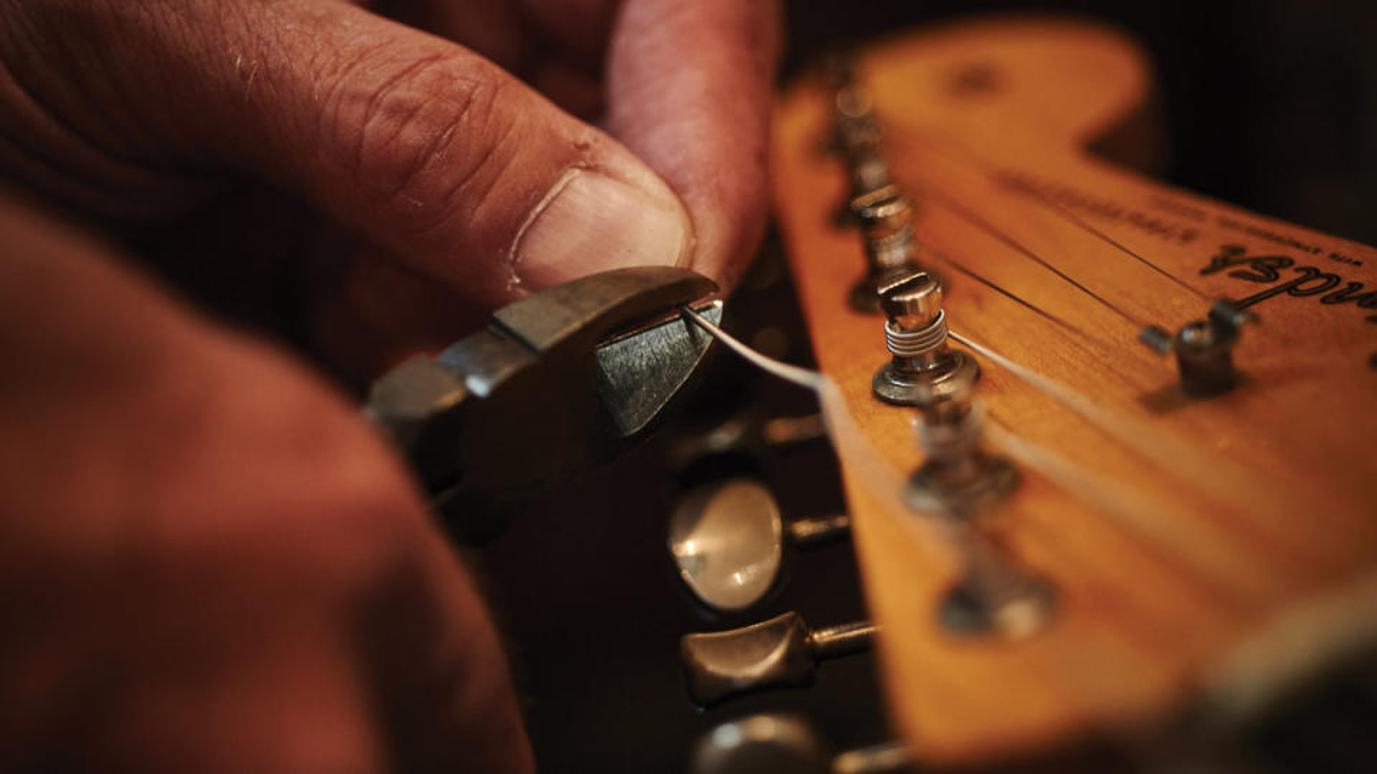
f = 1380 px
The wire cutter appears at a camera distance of 7.4 in.
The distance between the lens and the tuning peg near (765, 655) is 7.2 in.
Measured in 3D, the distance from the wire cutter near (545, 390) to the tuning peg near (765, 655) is 1.8 in.
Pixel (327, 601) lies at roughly 5.7 in from the camera.
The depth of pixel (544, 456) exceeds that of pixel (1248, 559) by 1.6 in.
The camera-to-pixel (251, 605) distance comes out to 5.5 in.
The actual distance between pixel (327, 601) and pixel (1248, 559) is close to 3.9 in.
